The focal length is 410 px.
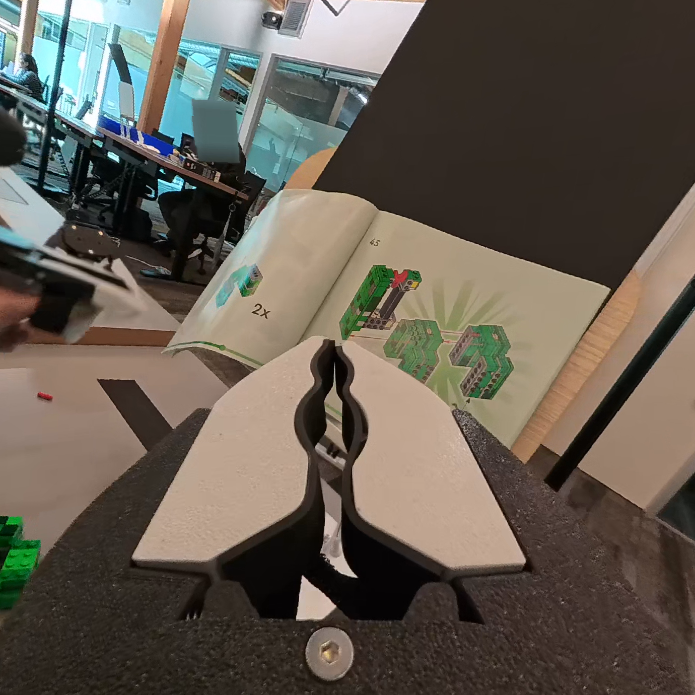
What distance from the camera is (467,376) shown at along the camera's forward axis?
30.0 centimetres

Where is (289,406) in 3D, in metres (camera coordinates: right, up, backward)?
(-0.014, -0.014, -0.095)

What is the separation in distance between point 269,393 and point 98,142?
4515 millimetres

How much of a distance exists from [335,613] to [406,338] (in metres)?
0.257

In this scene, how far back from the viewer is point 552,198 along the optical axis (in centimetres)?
31.2

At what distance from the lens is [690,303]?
1.078 metres

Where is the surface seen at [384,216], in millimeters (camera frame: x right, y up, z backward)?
(31, 114, -370)

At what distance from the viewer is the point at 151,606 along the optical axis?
0.054m

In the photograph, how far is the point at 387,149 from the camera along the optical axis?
390 millimetres

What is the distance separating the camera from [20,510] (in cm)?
32.0

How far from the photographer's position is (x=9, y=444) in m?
0.375

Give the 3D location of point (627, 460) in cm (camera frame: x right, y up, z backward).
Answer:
(209.8, -86.1, -307.6)

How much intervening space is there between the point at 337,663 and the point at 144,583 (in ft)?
0.100

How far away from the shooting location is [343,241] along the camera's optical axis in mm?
363

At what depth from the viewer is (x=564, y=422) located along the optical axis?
11.054ft
